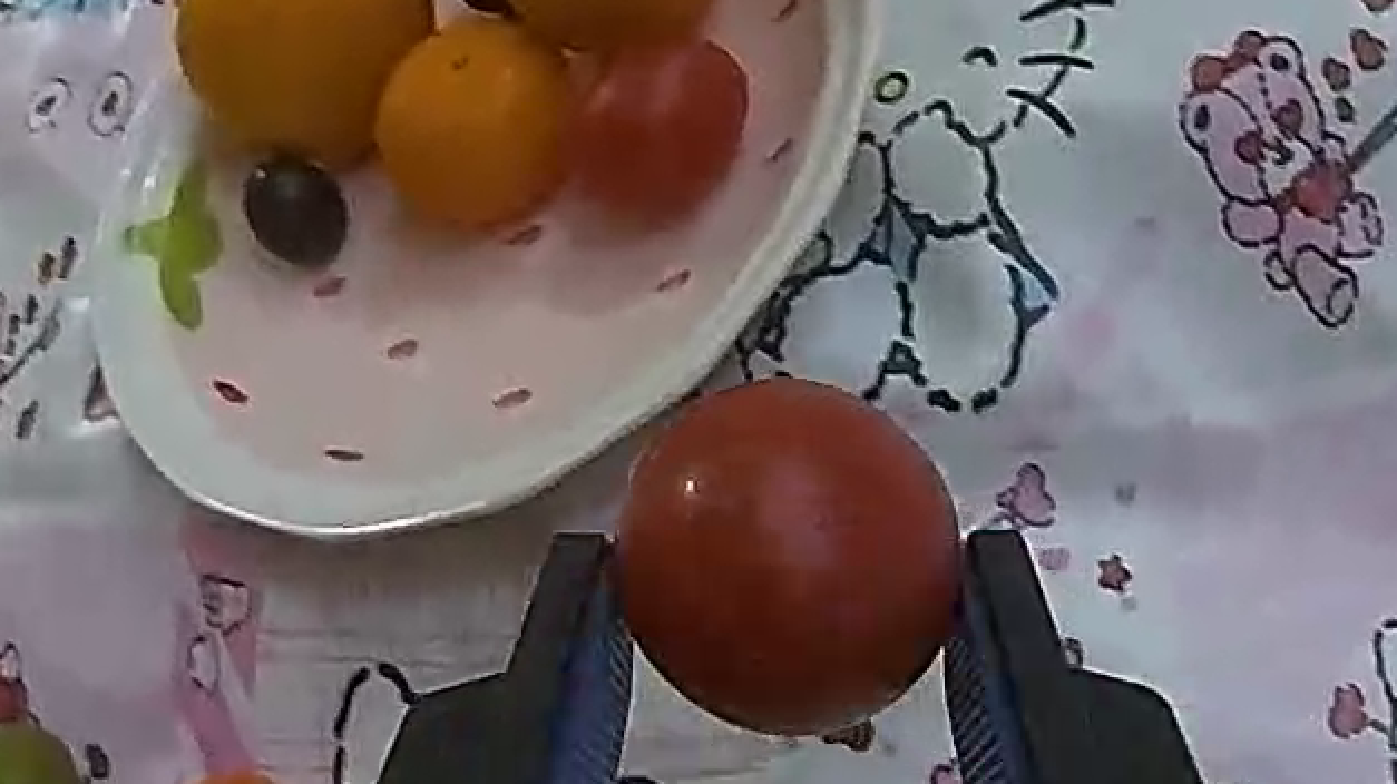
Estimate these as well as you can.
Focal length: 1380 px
What's the grasp width for the red tomato at column 662, row 121?
a. 3.1 cm b. 6.1 cm
a
